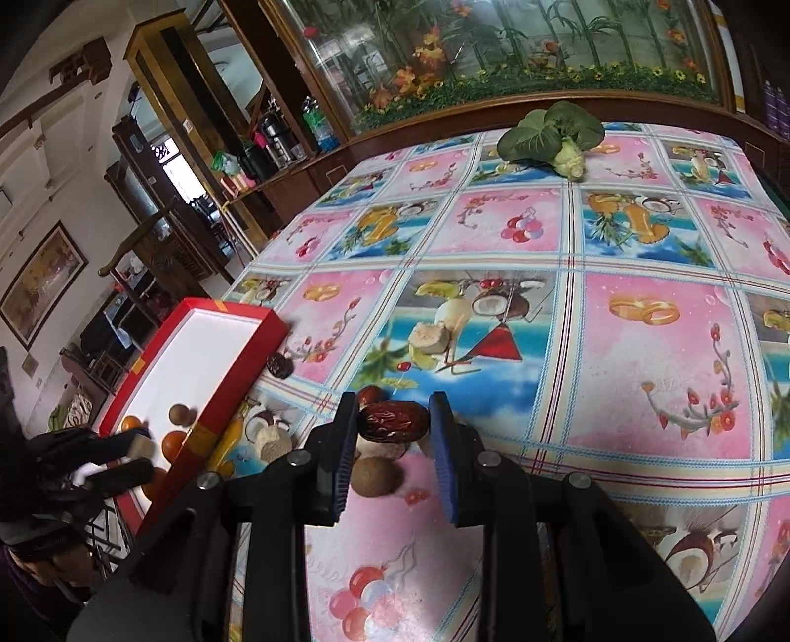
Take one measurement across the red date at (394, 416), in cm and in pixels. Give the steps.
Real size ~ 1.7 cm
Endpoints: (394, 400), (394, 443)
Apparent size = 443 - 400 = 43 px
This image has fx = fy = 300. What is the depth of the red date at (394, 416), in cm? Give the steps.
Depth = focal length * real size / apparent size = 300 * 1.7 / 43 = 11.9 cm
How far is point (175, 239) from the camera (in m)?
3.048
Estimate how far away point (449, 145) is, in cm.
45.2
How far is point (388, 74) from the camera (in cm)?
98.1
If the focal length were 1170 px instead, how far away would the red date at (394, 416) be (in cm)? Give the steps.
Depth = focal length * real size / apparent size = 1170 * 1.7 / 43 = 46.3 cm
